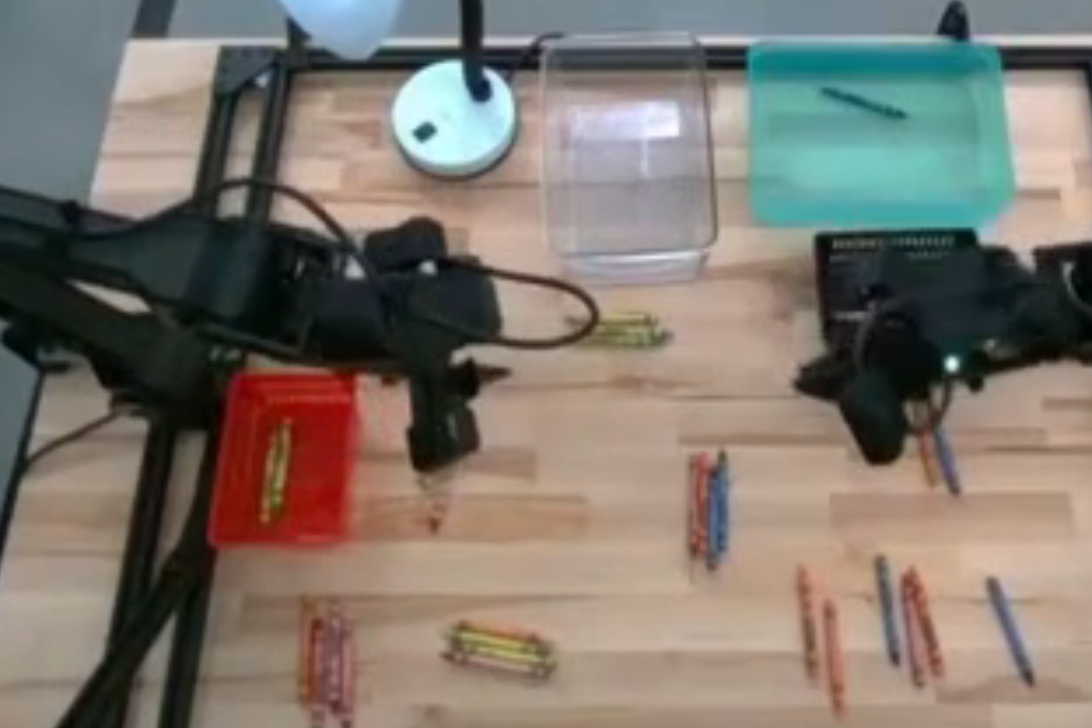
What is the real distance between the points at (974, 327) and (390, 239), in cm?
42.8
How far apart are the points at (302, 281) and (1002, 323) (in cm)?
43.4
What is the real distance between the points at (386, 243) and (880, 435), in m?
0.387
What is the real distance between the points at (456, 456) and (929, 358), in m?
0.338
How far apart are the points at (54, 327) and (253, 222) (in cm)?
25.1
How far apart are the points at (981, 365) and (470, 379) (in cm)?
36.2
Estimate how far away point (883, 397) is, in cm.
76.4
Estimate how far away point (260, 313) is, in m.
0.676
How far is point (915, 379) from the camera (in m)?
0.805
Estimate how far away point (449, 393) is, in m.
0.788
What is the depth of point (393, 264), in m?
0.832
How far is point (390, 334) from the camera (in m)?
0.663
